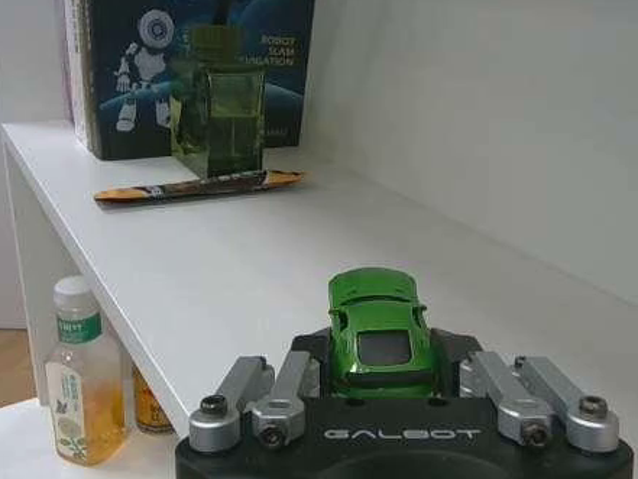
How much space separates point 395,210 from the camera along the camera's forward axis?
41.5 centimetres

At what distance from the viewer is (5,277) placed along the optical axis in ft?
6.56

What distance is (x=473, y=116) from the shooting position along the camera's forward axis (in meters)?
0.37

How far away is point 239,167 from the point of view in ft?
1.46

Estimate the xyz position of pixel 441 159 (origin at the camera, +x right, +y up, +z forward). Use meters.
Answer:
(0.089, 0.058, 0.405)

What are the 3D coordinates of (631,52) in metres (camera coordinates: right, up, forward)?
(0.161, 0.096, 0.277)

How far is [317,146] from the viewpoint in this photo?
0.54 meters

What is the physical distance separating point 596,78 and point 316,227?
190mm

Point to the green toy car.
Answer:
(376, 320)

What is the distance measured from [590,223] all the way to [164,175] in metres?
0.31

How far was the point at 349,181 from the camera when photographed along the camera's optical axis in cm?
46.8

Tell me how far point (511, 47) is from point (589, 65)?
2.19 inches

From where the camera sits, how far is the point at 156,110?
0.48 m

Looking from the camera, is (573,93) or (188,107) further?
(188,107)

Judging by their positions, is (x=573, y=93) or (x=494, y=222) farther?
(x=494, y=222)

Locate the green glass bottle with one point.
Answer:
(219, 113)

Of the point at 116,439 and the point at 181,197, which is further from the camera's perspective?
the point at 116,439

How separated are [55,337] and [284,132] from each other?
375mm

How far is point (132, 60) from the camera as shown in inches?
17.94
